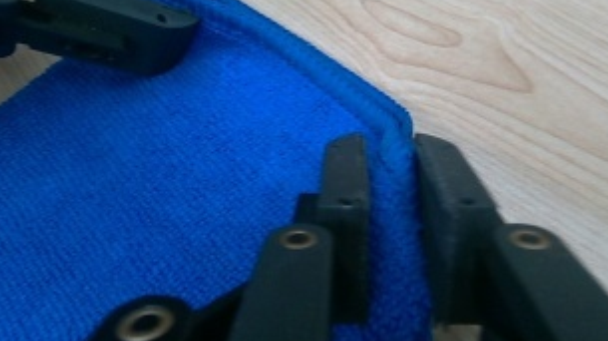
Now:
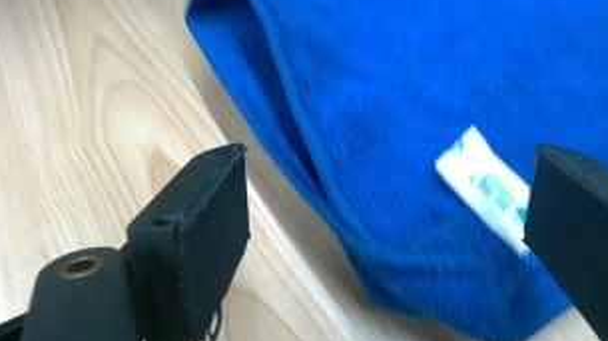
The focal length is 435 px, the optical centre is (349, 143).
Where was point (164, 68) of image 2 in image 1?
out of view
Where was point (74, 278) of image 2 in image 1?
on the gripper
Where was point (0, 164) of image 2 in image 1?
out of view
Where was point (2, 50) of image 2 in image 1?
out of view
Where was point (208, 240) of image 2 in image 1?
on the gripper
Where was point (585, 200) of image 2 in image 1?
on the gripper
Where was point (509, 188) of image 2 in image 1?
out of view
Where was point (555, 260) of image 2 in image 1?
on the gripper
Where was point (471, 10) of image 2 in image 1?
out of view
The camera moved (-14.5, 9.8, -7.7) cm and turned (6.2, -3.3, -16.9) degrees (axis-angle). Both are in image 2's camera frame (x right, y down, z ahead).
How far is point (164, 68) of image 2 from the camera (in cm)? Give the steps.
Same point in image 1: out of view, so can't triangulate
Estimated depth ≈ 17.6 cm
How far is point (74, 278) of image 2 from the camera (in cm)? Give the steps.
Same point in image 1: it moves with the camera, so can't triangulate
Estimated depth ≈ 5.9 cm
